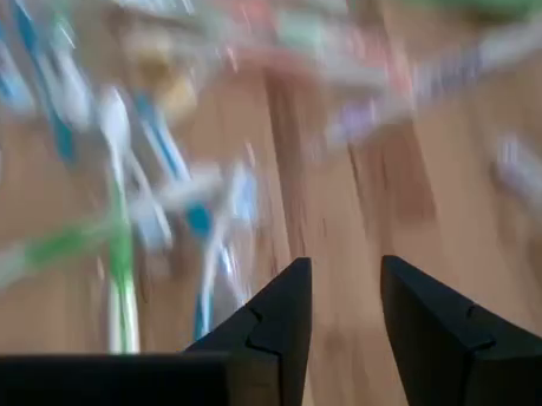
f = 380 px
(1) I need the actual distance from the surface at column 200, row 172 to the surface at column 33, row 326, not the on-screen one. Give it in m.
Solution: 0.119 metres
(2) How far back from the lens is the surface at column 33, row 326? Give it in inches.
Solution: 8.5 inches
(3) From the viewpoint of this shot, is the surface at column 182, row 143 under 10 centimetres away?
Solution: no
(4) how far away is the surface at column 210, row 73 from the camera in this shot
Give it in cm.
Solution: 25.3 centimetres
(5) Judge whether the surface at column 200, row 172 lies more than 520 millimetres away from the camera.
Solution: no
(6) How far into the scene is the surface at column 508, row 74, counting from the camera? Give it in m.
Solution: 0.233 metres
